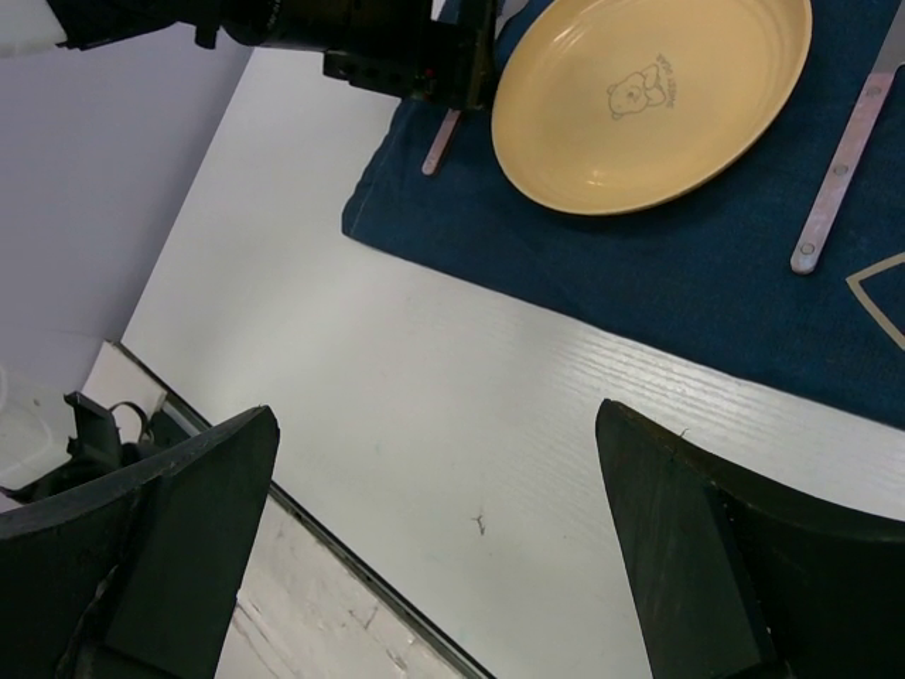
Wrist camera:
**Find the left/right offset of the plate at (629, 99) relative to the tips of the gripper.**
12.4 cm right, more or less.

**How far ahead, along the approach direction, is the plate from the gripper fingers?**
Approximately 28.3 cm.

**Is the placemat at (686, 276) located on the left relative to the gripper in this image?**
no

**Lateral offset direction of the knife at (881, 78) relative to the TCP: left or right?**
Right, I think.

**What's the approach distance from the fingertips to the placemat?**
I'd say 15.6 cm.

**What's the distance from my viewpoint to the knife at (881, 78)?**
Roughly 29.1 cm from the viewpoint.

